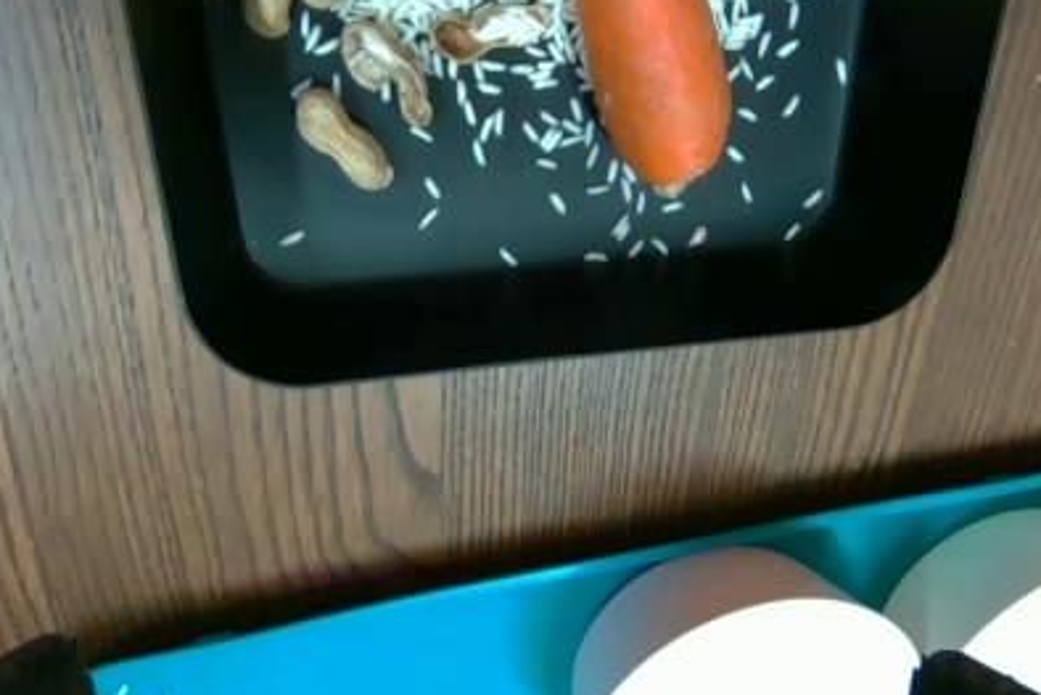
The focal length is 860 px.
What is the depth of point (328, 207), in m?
0.22
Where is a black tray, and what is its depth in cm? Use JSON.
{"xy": [389, 299], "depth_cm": 22.9}
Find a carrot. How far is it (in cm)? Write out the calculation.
Position in the image: (648, 25)
Edges: (588, 50), (715, 25)
Apparent span = √((715 - 588)² + (50 - 25)²) = 129 px
True span ≈ 2.9 cm
Distance = focal length · true span / apparent span = 860 · 2.9 / 129 = 19.3 cm
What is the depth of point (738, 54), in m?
0.22
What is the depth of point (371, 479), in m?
0.26
